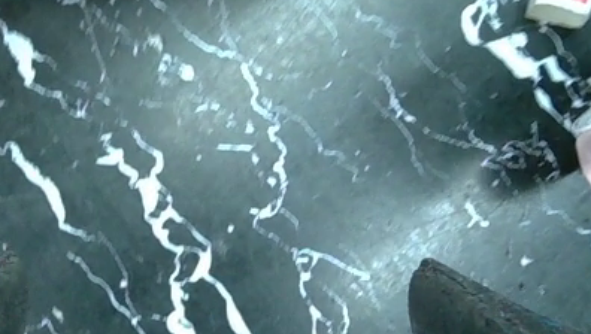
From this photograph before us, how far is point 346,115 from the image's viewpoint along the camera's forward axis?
0.334 m

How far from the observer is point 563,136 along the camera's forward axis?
0.345 m

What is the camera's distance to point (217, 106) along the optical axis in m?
0.327

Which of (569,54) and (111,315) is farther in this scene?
(569,54)

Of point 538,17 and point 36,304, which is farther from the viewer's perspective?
point 538,17

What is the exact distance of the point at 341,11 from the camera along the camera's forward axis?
33.5cm

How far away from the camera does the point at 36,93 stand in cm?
31.8

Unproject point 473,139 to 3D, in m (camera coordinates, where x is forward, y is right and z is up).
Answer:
(0.340, 0.090, 0.014)

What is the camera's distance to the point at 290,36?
0.332 meters

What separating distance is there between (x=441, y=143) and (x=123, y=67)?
0.166 metres

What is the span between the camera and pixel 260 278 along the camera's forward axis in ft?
1.075

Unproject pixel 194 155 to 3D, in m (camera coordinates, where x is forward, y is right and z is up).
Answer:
(0.325, -0.052, 0.006)

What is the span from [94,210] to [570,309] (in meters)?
0.249

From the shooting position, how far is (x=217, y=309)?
0.325 m

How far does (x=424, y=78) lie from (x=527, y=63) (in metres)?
0.053

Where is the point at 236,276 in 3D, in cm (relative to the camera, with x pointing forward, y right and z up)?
(32.6, -3.1, -5.6)

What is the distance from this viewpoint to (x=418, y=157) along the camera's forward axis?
1.106 ft

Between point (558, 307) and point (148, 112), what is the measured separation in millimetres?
233

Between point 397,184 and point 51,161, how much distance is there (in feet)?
0.579

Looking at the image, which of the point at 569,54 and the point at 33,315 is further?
the point at 569,54
